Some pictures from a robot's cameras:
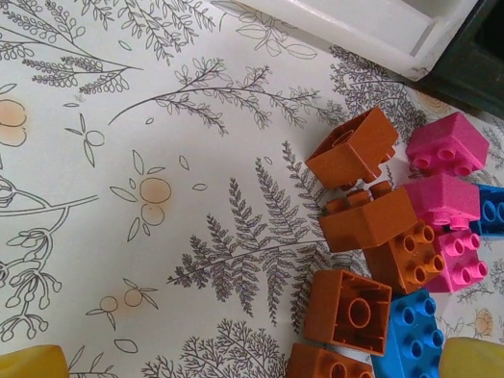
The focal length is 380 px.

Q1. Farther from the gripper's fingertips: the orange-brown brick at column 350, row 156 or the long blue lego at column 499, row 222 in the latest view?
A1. the long blue lego

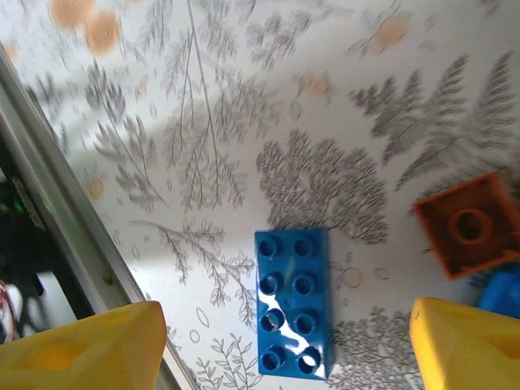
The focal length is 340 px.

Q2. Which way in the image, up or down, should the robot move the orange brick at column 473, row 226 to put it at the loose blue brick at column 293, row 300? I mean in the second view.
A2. down

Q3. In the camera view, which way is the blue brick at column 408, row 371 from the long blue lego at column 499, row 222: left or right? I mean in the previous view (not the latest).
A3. left

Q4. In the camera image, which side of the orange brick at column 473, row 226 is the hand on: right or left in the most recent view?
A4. left

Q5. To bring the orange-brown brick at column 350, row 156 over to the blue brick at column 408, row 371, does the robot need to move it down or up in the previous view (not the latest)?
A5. down

